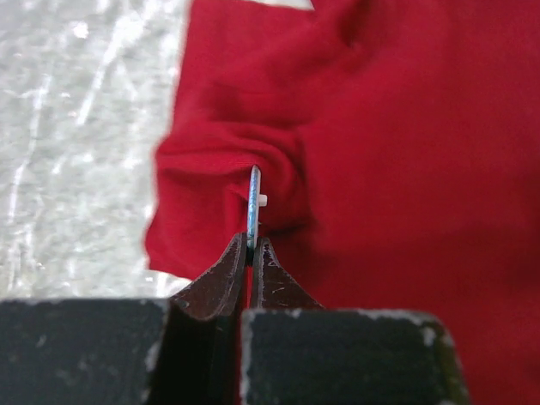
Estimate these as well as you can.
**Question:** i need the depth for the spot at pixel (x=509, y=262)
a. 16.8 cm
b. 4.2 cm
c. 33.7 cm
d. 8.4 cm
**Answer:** a. 16.8 cm

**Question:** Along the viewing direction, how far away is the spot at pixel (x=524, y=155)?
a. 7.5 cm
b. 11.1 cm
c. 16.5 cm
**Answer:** c. 16.5 cm

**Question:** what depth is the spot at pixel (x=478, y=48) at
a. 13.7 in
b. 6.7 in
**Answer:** b. 6.7 in

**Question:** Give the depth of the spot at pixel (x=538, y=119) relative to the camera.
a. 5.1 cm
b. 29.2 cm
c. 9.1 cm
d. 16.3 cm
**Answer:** d. 16.3 cm

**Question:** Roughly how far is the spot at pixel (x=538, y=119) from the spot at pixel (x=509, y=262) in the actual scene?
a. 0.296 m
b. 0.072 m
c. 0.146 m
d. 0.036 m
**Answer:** b. 0.072 m

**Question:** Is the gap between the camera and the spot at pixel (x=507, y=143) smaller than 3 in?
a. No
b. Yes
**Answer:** a. No

